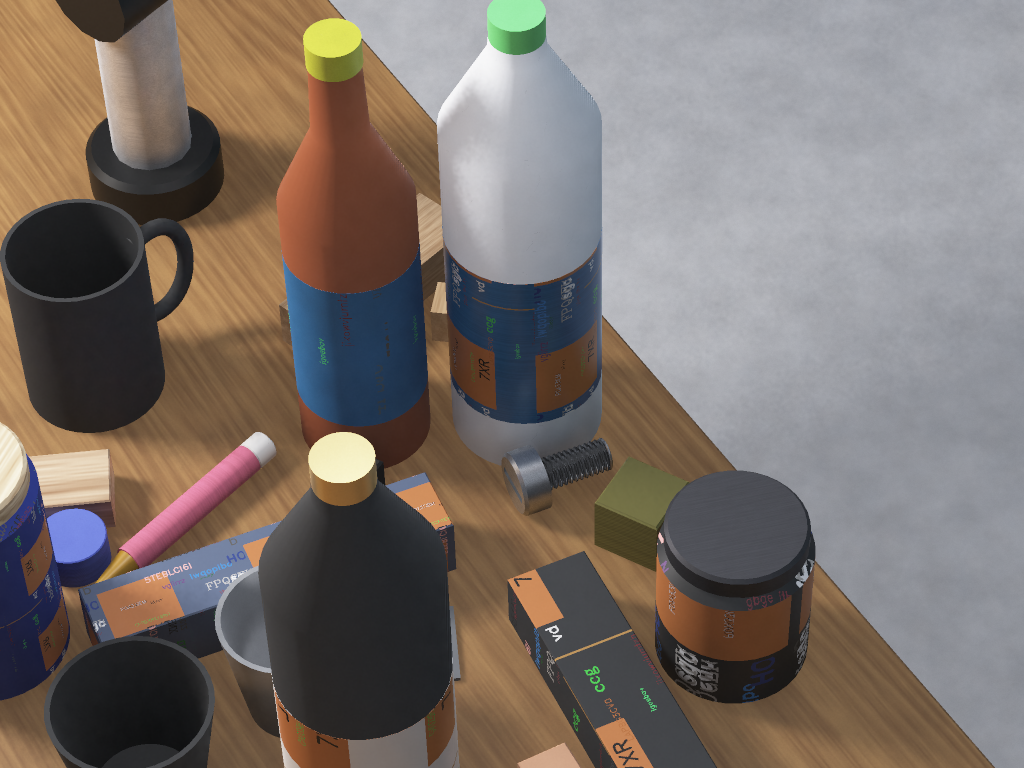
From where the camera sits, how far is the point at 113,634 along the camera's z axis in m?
1.622

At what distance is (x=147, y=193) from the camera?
1.859 meters

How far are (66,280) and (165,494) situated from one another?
147mm

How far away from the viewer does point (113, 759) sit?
1.612 m

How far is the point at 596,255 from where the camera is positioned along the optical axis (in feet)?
5.420

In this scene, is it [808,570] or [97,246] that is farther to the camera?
[97,246]

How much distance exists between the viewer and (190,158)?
1.873 m

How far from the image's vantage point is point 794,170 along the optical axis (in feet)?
9.931

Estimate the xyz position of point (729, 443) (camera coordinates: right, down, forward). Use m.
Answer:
(0.201, 0.055, 2.790)

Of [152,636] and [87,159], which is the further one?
[87,159]

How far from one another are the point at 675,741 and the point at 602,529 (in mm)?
163

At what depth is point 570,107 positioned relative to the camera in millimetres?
1573

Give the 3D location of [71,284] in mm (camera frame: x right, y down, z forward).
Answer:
(-261, -59, 1788)

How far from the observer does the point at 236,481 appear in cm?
172.9

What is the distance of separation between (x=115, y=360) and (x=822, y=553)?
3.626ft

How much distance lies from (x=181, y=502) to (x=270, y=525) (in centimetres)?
6.9

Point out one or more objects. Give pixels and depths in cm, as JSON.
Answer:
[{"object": "bolt", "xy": [550, 472], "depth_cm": 171.1}, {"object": "marker", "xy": [192, 506], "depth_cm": 171.1}]
